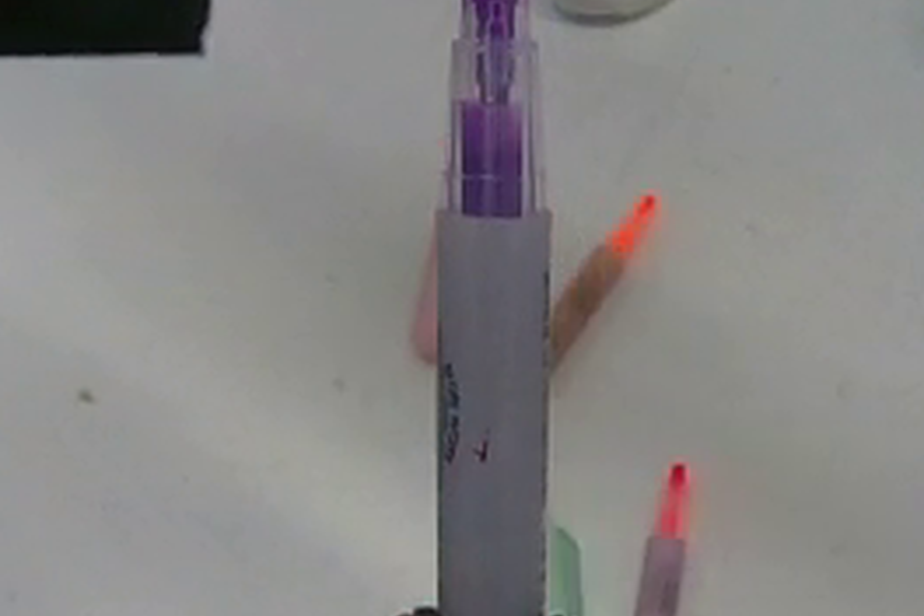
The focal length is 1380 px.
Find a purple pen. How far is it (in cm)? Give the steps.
Location: (491, 236)
Edges: (439, 428), (544, 428)
Apparent size = 544 - 439 = 105 px
Physical size: about 1.0 cm
Depth = focal length * physical size / apparent size = 1380 * 1.0 / 105 = 13.1 cm
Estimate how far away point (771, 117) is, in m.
0.462
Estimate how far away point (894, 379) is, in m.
0.402
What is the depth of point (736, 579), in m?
0.389
